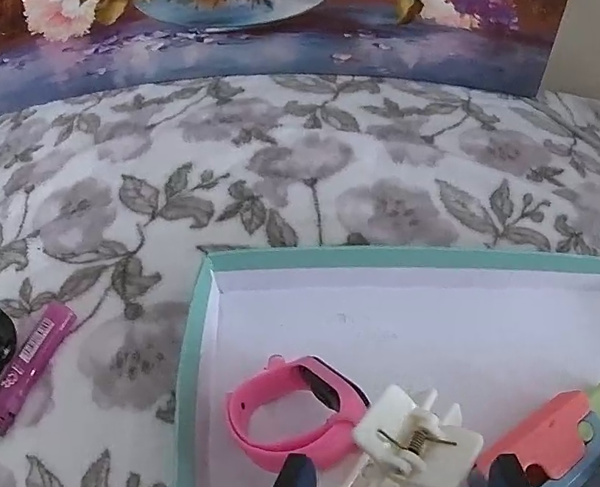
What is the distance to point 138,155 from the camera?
12.62 inches

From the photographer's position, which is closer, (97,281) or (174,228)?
(97,281)

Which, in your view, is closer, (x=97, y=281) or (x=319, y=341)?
(x=319, y=341)

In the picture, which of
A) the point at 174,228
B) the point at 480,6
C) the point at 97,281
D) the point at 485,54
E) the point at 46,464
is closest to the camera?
the point at 46,464

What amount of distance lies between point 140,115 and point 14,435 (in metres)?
0.258

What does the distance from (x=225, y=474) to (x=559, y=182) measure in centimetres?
30.6

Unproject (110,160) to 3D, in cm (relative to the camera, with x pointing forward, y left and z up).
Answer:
(32.0, 14.5, 6.8)

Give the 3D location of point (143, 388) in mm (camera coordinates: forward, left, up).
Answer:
(209, 80, -67)

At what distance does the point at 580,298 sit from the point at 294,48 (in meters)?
0.303

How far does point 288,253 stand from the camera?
0.221 metres

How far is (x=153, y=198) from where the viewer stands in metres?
0.290

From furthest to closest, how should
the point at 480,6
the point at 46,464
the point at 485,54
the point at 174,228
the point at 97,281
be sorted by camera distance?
the point at 485,54 > the point at 480,6 > the point at 174,228 > the point at 97,281 > the point at 46,464

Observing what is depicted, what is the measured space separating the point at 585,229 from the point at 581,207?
24 mm

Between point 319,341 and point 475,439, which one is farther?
point 319,341

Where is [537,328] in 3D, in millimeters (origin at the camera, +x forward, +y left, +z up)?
(221, -131, -44)

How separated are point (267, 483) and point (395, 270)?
0.123 meters

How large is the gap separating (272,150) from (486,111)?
0.191 meters

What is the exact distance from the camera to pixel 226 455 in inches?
7.27

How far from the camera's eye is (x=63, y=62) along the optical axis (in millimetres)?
369

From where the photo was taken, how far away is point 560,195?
29.8 centimetres

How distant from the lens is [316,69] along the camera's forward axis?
38.5cm

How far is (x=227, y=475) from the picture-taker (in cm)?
17.9

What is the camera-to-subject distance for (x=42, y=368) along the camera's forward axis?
8.42 inches
